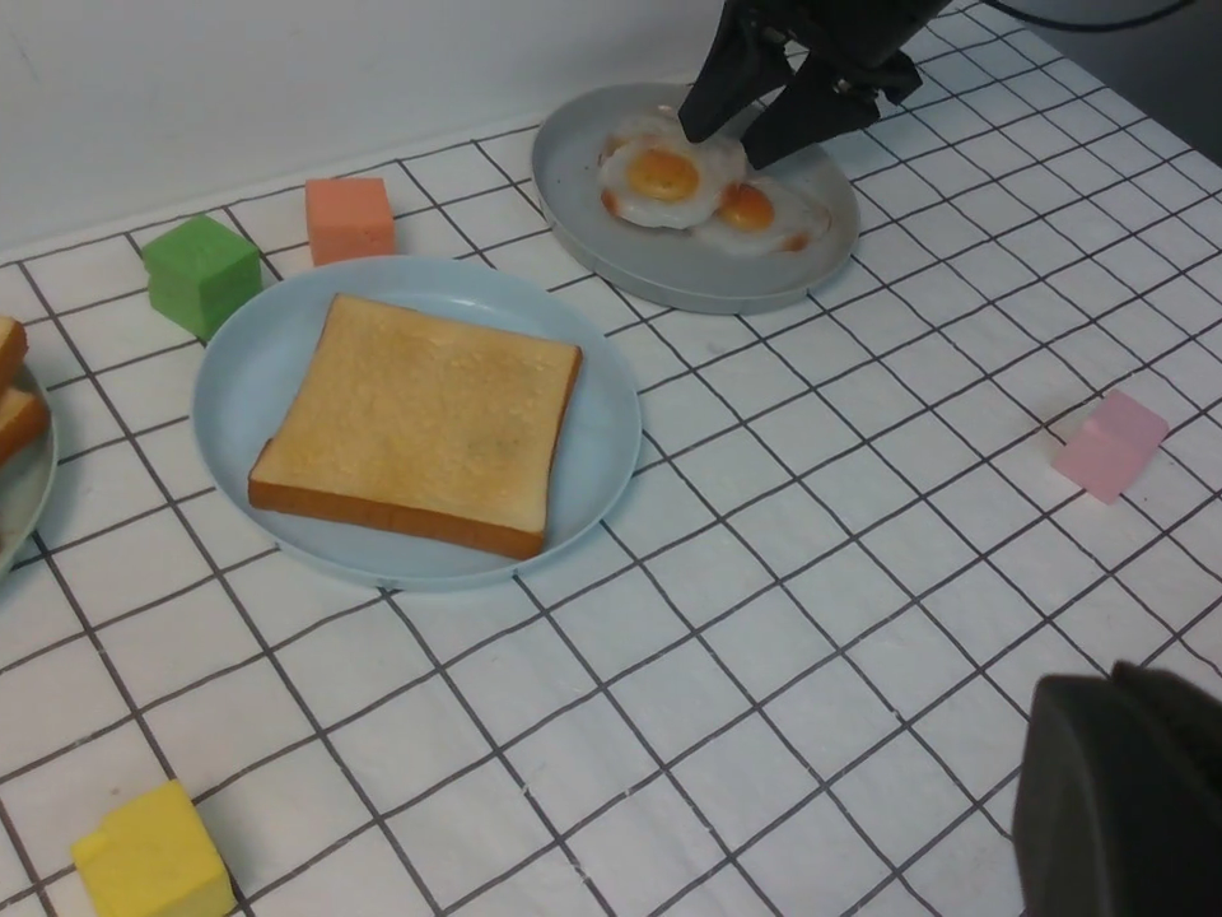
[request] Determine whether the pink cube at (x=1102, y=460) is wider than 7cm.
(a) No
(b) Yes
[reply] a
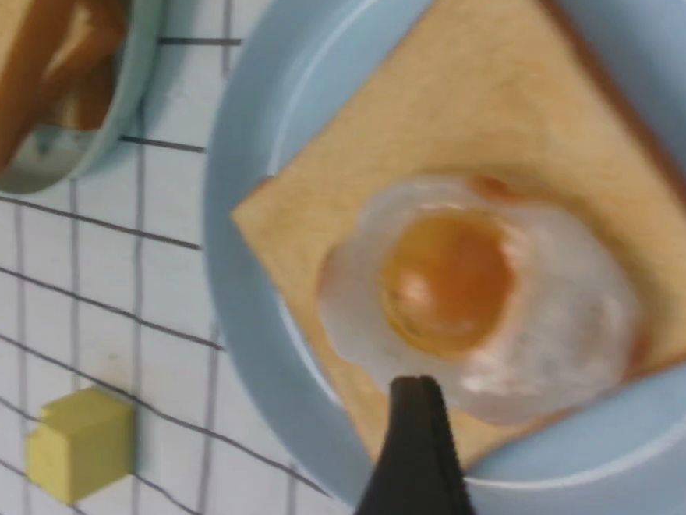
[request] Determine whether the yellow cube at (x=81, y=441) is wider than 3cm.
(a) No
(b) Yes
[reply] b
